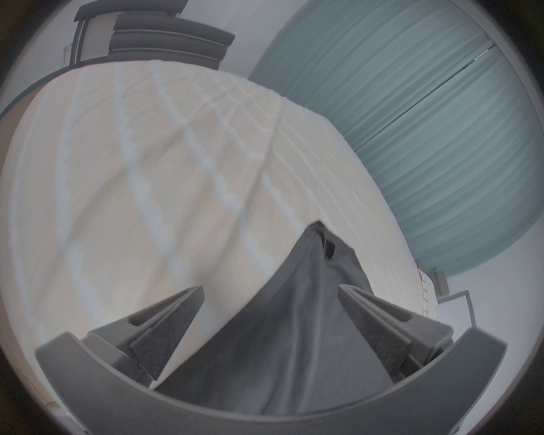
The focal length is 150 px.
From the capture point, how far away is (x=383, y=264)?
0.347 metres

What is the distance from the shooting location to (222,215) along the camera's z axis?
0.444 ft

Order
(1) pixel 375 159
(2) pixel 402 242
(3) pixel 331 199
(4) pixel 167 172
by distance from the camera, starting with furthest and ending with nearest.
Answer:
(1) pixel 375 159 → (2) pixel 402 242 → (3) pixel 331 199 → (4) pixel 167 172

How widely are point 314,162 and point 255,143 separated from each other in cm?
17.0

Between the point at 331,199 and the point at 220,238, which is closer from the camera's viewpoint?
the point at 220,238

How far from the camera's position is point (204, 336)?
8.5cm

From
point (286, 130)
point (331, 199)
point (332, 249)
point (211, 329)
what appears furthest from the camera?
point (286, 130)

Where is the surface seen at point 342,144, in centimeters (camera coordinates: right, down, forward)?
(41.0, -42.2, 74.7)

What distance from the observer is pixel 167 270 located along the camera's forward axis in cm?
9.0

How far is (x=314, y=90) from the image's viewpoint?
1.111 m

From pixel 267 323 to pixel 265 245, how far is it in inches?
3.04

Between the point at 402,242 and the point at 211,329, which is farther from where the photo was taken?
the point at 402,242

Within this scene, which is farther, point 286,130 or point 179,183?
point 286,130

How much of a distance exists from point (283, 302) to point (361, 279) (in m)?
0.168

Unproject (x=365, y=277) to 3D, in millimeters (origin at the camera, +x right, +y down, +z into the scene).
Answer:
(173, 110, 230)

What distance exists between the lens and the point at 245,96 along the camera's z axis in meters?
0.300

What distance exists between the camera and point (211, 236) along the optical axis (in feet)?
0.396

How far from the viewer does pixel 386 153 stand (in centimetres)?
98.4

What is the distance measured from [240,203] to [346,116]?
4.748 ft

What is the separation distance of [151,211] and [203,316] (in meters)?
0.093

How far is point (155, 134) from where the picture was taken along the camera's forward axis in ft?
0.414

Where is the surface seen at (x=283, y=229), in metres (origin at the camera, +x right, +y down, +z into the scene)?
(0.015, 0.015, 0.178)

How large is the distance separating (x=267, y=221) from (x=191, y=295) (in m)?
0.110
